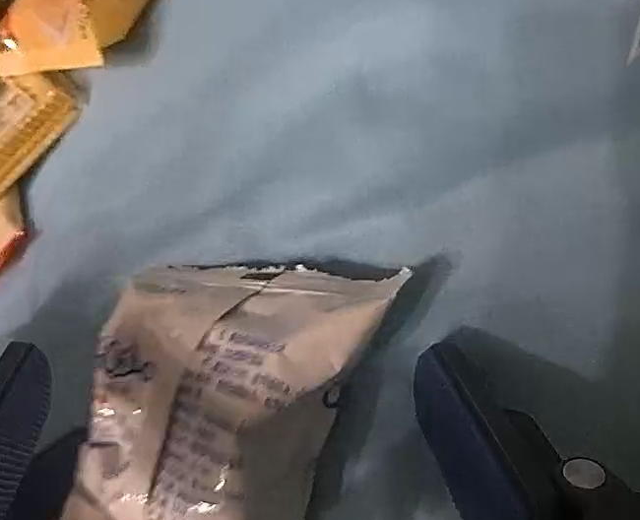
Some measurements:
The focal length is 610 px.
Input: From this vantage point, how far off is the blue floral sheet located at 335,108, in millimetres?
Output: 160 millimetres.
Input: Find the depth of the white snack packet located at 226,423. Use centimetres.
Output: 11.6 centimetres.
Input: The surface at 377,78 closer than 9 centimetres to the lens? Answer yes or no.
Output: No.
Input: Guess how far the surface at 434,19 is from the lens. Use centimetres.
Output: 15.0 centimetres.
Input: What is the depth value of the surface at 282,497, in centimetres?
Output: 11.8 centimetres.
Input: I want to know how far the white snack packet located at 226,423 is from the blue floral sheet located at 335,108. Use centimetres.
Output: 8.8 centimetres.
